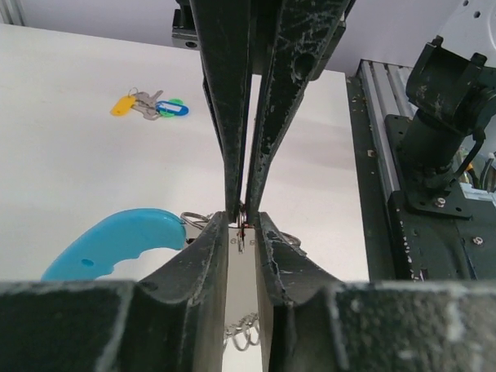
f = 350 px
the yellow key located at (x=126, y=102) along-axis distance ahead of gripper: 329mm
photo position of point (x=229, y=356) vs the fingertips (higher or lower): lower
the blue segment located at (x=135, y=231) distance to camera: 163mm
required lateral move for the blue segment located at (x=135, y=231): left
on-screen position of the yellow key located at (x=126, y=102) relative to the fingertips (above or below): above
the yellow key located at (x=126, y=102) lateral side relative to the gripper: left
